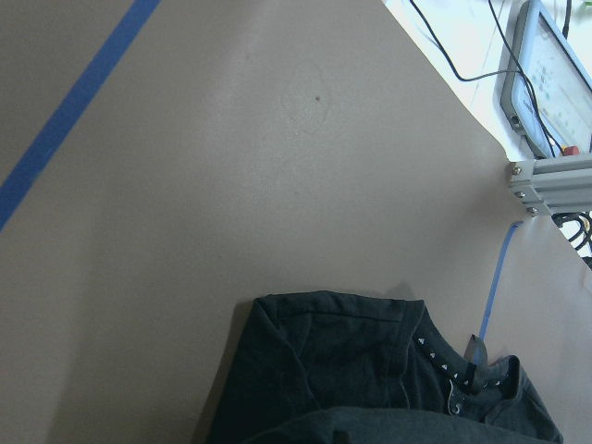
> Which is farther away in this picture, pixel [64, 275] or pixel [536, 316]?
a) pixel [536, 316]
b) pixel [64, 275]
a) pixel [536, 316]
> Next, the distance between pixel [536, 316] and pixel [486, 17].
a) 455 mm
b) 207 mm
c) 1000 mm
a) 455 mm
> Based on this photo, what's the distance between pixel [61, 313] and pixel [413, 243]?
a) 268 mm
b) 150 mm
a) 268 mm
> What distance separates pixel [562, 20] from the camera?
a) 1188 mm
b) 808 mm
b) 808 mm
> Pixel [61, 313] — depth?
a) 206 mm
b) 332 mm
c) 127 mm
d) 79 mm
a) 206 mm
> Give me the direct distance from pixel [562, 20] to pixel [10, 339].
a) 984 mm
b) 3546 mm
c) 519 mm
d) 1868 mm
a) 984 mm
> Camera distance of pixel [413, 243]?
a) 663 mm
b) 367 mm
b) 367 mm
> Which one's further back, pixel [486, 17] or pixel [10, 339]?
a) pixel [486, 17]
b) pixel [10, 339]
a) pixel [486, 17]
